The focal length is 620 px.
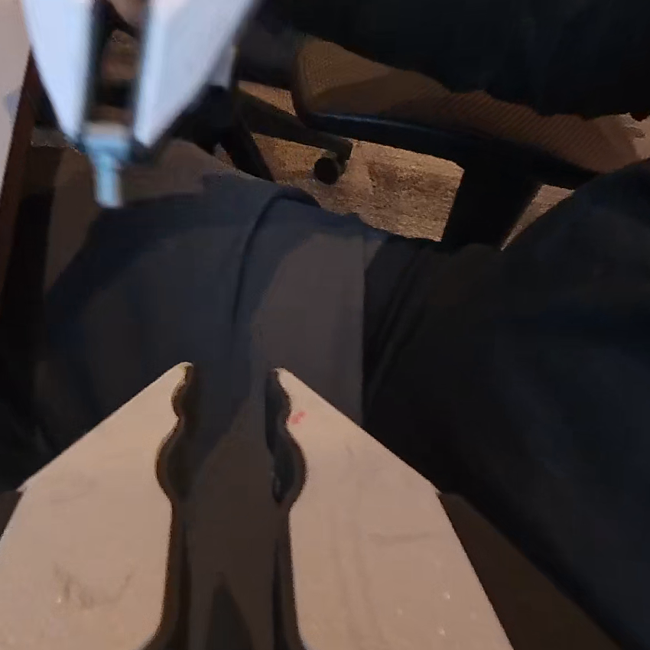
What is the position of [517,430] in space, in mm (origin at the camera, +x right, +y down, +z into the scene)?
(59, 36, 203)

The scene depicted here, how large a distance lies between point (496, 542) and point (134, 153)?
0.326 ft

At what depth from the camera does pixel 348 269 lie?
34.2 cm

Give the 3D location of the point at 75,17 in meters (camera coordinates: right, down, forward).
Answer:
(-0.049, -0.058, 0.125)

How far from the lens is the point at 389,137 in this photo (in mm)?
395

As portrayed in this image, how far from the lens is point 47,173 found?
1.077 feet

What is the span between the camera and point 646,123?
173.5 cm

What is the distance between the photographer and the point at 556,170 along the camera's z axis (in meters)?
0.422

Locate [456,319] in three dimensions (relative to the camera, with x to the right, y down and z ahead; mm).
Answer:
(51, 1, 267)

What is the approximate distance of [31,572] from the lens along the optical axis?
71 millimetres

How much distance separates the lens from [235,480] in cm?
24.5

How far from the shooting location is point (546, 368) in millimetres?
210

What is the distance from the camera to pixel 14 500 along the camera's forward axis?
83 millimetres
